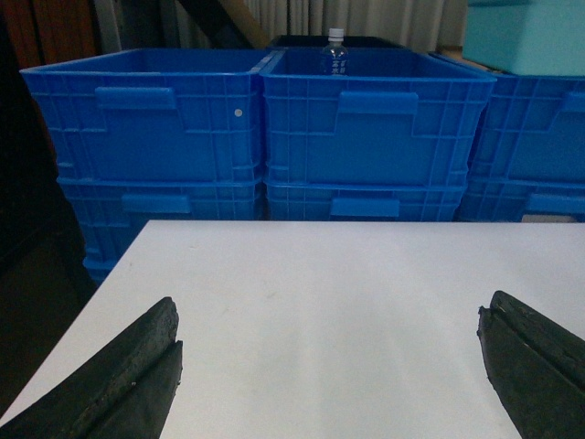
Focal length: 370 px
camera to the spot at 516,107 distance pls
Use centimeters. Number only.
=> 54.0
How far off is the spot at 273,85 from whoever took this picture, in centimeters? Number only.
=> 49.1
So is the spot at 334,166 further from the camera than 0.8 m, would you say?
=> no
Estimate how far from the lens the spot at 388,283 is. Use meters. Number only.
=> 0.452
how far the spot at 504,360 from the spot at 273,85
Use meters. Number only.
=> 0.466
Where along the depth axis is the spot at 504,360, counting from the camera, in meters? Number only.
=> 0.090
